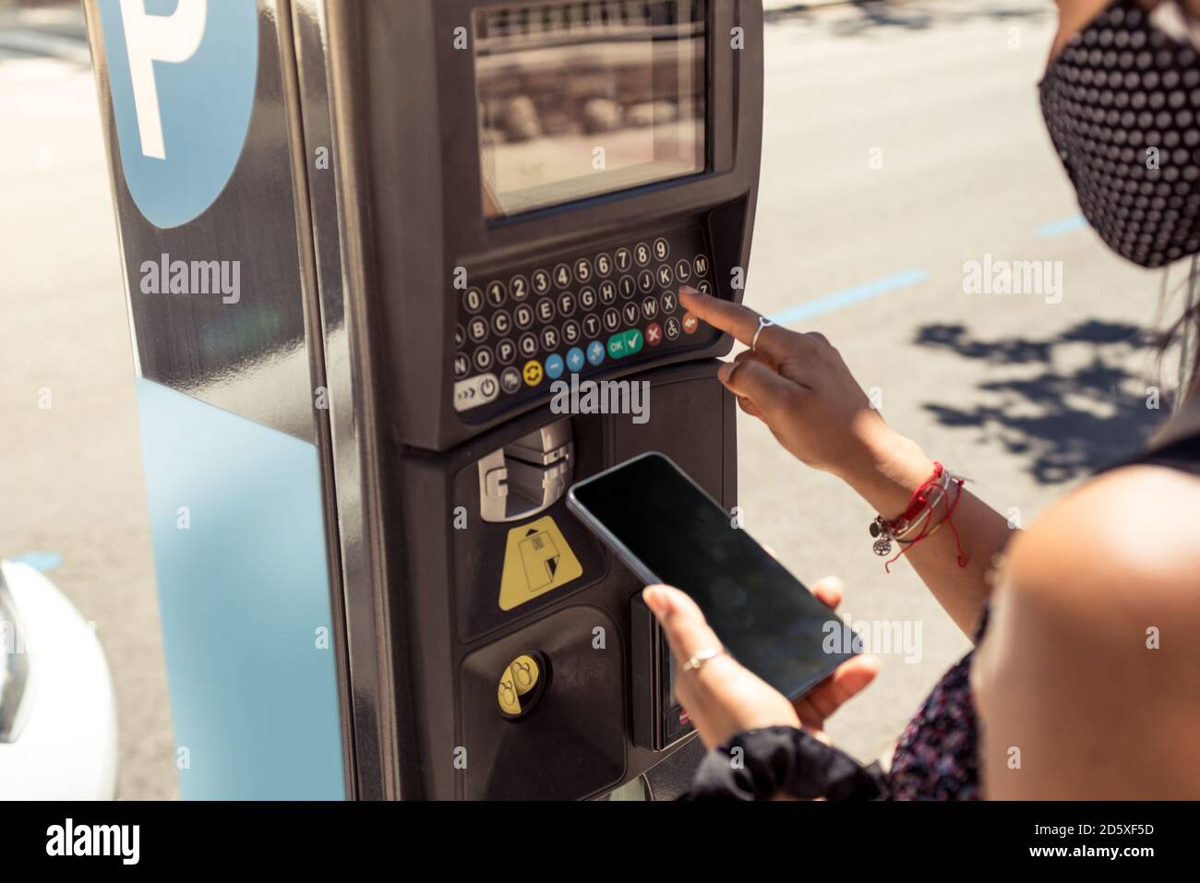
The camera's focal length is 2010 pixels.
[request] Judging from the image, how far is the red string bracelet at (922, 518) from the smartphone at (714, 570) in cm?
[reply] 13.2
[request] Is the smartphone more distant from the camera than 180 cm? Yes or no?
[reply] no
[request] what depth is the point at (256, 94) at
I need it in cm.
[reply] 96.7
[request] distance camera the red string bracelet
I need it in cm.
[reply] 104.7
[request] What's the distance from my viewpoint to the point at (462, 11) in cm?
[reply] 91.6
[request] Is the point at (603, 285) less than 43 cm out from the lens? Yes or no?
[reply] no
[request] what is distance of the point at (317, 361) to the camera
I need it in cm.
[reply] 98.4
